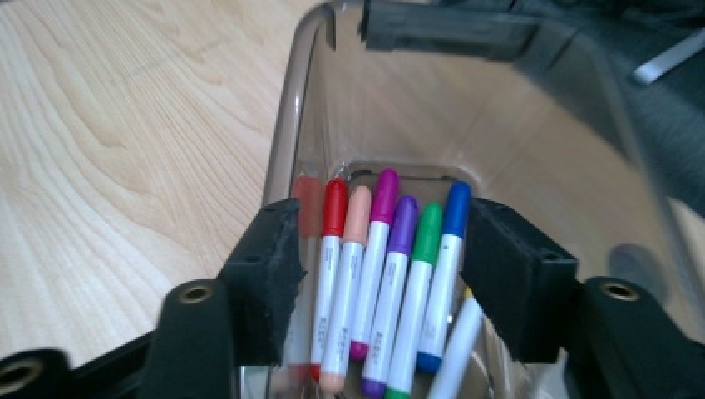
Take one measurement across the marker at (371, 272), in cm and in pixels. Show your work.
Actual span ≈ 13.5 cm
Edges: (357, 360), (390, 168)
Apparent span = √((390 - 357)² + (360 - 168)²) = 195 px
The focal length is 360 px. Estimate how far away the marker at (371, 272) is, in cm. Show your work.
Depth = focal length × actual span / apparent span = 360 × 13.5 / 195 = 24.9 cm
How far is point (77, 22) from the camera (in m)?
0.34
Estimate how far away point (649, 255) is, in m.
0.15
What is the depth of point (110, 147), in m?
0.29
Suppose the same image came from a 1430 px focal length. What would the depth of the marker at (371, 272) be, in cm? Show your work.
Depth = focal length × actual span / apparent span = 1430 × 13.5 / 195 = 99.0 cm
